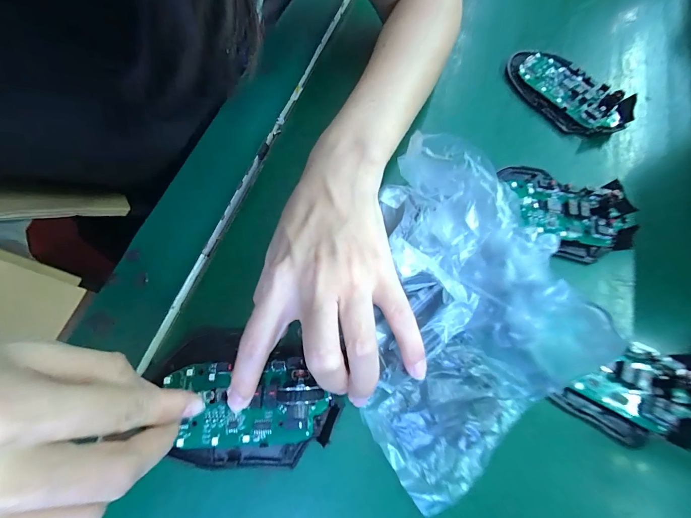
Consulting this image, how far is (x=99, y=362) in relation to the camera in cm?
14.3

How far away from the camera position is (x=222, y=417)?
18.0 cm

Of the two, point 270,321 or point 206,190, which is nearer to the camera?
point 270,321

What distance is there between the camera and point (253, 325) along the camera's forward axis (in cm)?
16.4

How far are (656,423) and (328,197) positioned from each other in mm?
244

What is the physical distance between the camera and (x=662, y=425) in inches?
7.44

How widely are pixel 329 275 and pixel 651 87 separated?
397 millimetres

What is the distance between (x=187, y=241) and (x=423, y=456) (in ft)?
0.679

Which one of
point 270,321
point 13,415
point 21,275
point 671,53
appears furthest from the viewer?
point 671,53

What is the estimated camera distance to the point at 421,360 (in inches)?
6.53

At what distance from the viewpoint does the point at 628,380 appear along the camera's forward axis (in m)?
0.192

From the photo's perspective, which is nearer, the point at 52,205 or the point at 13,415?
the point at 13,415

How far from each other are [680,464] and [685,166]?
0.265 m

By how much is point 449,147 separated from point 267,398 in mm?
188

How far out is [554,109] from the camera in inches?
10.74

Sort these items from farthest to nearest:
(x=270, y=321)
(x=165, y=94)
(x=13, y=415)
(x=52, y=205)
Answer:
1. (x=165, y=94)
2. (x=52, y=205)
3. (x=270, y=321)
4. (x=13, y=415)

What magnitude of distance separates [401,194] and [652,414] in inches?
8.10

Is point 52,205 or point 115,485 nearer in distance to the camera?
point 115,485

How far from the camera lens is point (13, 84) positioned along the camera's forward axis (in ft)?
0.644

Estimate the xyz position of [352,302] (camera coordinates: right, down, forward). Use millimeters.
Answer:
(3, 22, 155)

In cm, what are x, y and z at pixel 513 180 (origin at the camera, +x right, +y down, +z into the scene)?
(13.8, -6.4, 25.3)

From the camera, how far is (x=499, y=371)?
0.181m

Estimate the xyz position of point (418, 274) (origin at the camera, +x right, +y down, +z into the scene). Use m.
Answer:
(0.043, 0.009, 0.182)
